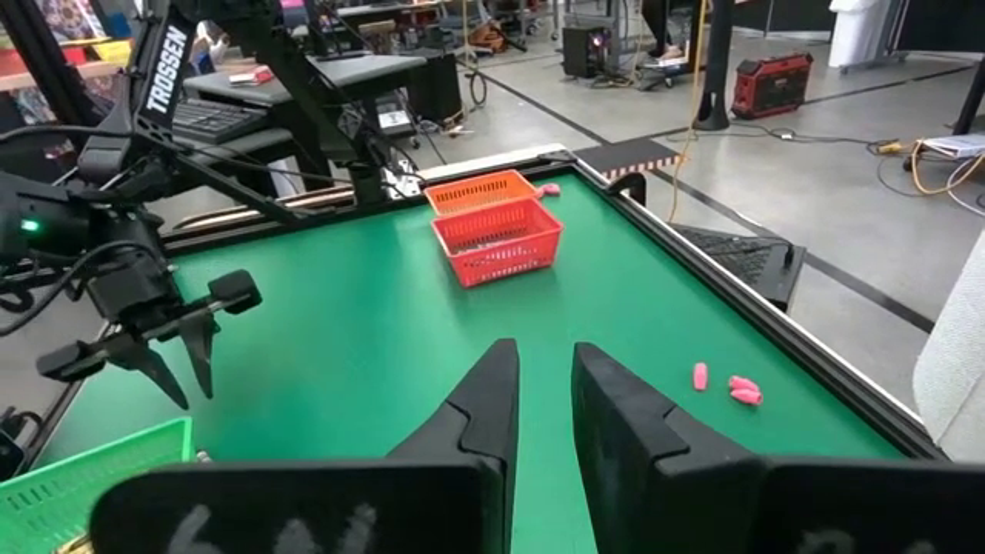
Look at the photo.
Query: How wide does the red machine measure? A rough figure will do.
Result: roughly 0.5 m
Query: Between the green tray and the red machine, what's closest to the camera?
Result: Going with the green tray.
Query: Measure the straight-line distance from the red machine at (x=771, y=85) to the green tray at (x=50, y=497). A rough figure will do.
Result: Best guess: 4.0 m.
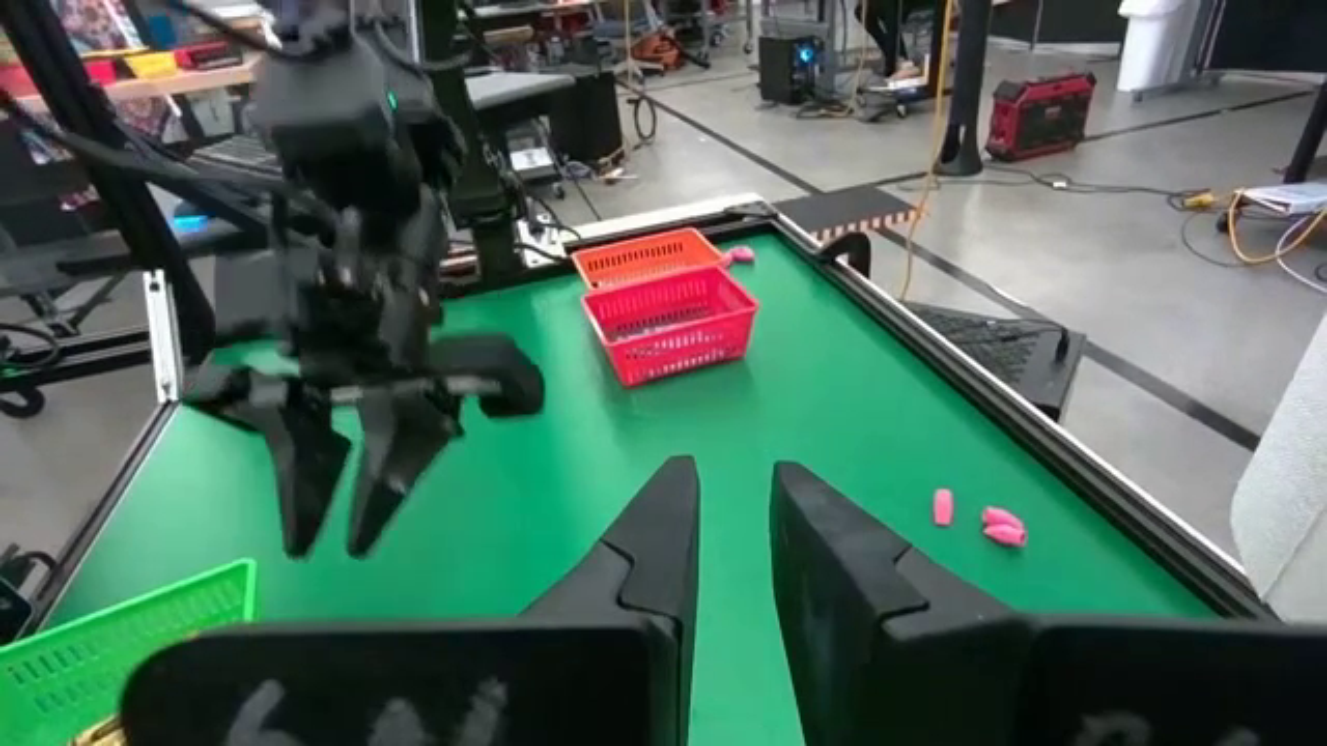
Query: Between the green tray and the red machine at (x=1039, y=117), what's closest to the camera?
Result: Going with the green tray.
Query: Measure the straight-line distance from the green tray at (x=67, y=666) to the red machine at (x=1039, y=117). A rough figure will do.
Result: Best guess: 4.0 m.
